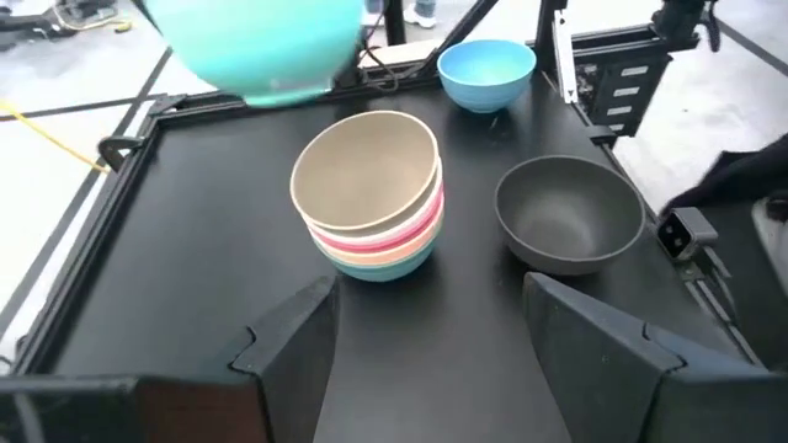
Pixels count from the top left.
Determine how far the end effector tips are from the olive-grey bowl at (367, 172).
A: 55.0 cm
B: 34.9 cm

B: 34.9 cm

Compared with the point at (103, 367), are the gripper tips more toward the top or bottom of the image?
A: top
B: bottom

A: top

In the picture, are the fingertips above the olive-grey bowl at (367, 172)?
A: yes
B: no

B: no

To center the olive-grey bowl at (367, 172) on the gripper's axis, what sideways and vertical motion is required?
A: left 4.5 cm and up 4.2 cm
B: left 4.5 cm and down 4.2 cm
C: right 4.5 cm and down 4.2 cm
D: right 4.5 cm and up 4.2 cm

B: left 4.5 cm and down 4.2 cm

